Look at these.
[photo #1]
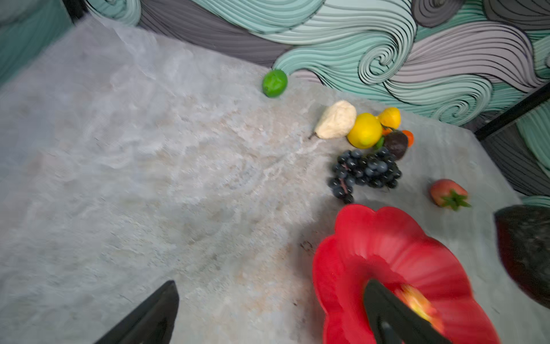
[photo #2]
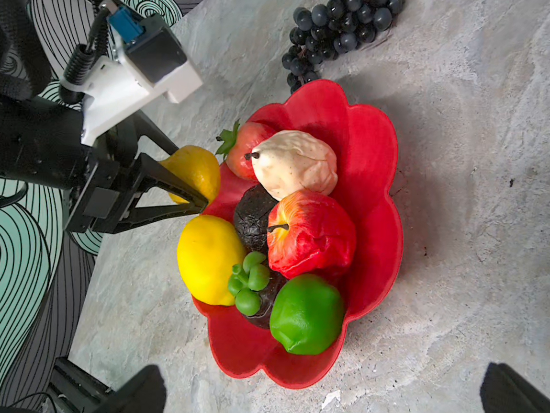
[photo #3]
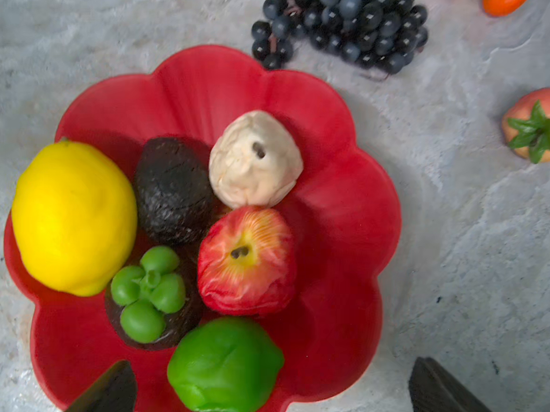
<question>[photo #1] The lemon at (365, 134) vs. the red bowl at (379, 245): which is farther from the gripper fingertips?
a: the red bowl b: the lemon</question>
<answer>b: the lemon</answer>
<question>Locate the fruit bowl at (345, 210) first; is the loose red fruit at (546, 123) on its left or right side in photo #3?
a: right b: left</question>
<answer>a: right</answer>
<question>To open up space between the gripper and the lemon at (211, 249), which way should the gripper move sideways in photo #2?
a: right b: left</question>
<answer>a: right</answer>
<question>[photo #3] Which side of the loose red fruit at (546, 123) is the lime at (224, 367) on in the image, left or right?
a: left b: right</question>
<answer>a: left</answer>
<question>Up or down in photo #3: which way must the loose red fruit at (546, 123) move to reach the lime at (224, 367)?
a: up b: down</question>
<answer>b: down</answer>
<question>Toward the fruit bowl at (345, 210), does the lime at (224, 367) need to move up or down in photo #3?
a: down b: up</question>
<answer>b: up</answer>
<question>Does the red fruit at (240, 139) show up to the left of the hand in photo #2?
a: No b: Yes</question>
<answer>b: Yes</answer>
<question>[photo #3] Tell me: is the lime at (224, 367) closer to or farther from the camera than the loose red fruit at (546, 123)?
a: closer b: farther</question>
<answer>a: closer</answer>
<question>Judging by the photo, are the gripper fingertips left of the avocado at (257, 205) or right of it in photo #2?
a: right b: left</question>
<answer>a: right</answer>
